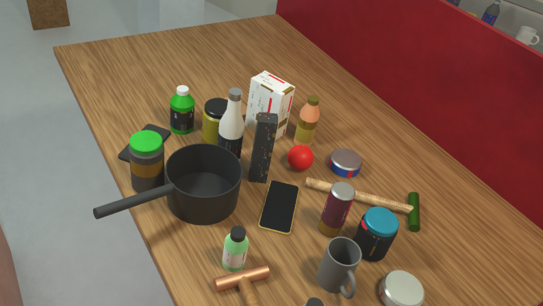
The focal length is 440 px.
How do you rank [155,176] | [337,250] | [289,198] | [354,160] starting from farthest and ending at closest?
[354,160], [289,198], [155,176], [337,250]

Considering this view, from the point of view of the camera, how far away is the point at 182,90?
1.118 meters

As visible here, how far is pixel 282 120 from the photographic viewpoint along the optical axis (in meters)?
1.194

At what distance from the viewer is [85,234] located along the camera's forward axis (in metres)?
1.990

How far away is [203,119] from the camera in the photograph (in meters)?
1.100

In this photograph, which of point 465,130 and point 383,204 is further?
point 465,130

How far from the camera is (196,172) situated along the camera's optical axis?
42.79 inches

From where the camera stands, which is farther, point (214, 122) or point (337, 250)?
point (214, 122)

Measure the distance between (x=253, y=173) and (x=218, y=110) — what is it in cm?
17.8

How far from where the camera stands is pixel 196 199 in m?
0.915

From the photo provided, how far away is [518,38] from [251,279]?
2.116 meters

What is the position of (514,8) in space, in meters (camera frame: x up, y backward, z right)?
(0.808, -2.501, 1.361)

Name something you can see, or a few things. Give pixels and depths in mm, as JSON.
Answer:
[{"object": "bottle", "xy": [235, 250], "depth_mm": 854}, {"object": "box", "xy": [263, 147], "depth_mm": 1018}, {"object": "phone", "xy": [279, 208], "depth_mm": 1036}]

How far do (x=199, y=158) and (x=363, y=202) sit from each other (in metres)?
0.417

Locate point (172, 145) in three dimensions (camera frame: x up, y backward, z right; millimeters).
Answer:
(21, -1152, -261)

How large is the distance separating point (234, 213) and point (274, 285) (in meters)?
0.197

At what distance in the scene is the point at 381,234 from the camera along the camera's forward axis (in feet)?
2.987

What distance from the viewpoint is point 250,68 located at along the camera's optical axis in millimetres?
1483
